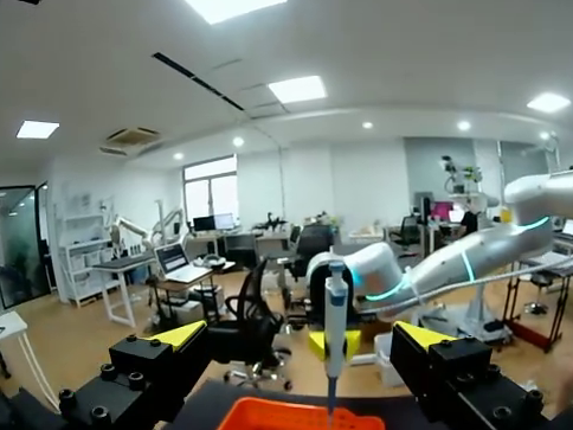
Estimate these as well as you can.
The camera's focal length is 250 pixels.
The point at 302,128 is at a depth of 4.15 meters.
The estimated depth of the pipette at 334,321 from the camera is 0.27 meters.
The point at 320,134 lies at roughly 4.59 meters from the camera.
In the real scene, the pipette at 334,321 and the point at 199,152 are separated by 5.14 meters, point to point.
Comparing the point at 225,151 with the point at 375,371, the nearer to the camera is the point at 375,371.
Comparing the point at 483,309 with the point at 199,152, the object at greater depth is the point at 199,152.
